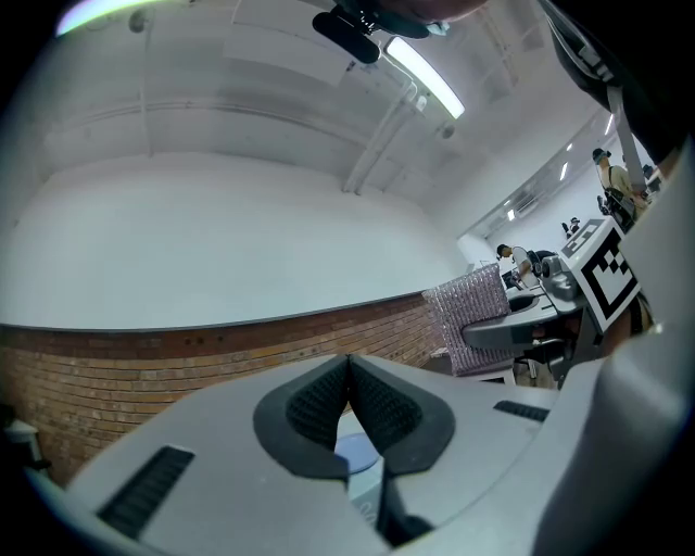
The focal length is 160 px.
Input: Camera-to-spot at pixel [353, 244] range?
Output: ~145cm.
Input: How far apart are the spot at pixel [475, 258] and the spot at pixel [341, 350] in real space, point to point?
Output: ~328cm.
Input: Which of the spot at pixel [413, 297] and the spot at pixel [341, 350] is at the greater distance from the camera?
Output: The spot at pixel [413, 297].
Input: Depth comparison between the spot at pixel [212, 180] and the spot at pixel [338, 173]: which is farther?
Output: The spot at pixel [338, 173].
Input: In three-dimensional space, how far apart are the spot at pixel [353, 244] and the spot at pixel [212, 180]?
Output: ~137cm.
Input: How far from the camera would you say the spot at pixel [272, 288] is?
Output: ~93cm.
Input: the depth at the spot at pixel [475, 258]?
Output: ~282cm.
